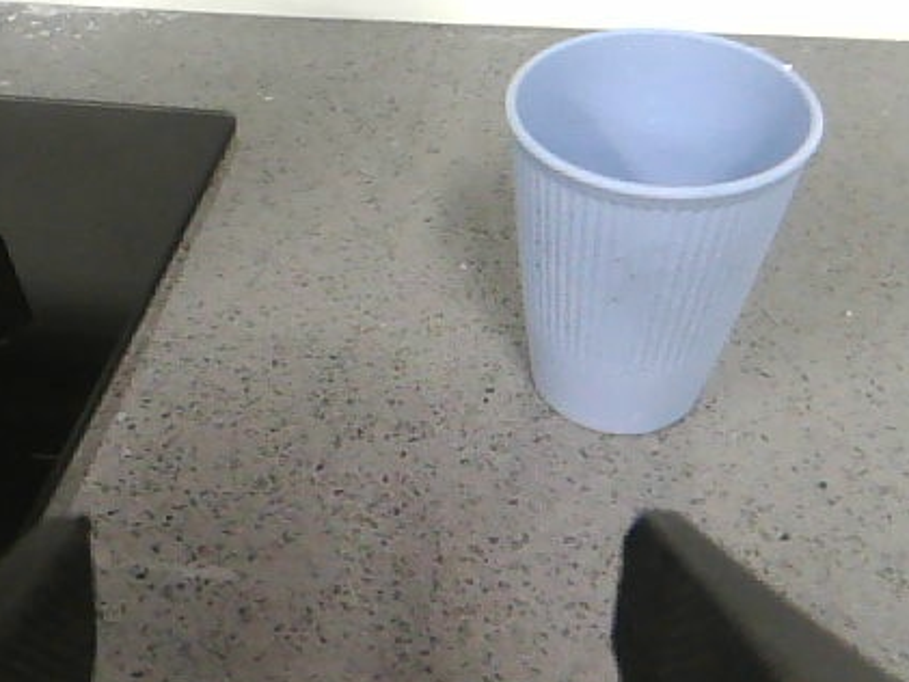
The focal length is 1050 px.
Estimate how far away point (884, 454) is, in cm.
32.9
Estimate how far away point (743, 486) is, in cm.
32.1
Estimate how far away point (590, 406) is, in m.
0.33
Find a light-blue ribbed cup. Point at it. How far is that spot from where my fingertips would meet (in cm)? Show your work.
Where the fingertips would meet: at (374, 590), depth ≈ 11.7 cm
Light-blue ribbed cup: at (670, 143), depth ≈ 30.6 cm
Ahead = object depth − fingertip depth = 30.6 − 11.7 = 18.9 cm
Right of the fingertips ≈ 8.6 cm
Down from the fingertips ≈ -7.8 cm
Straight-line distance = √(ahead² + right² + down²) = √(18.9² + 8.6² + (-7.8)²) = 22.2 cm
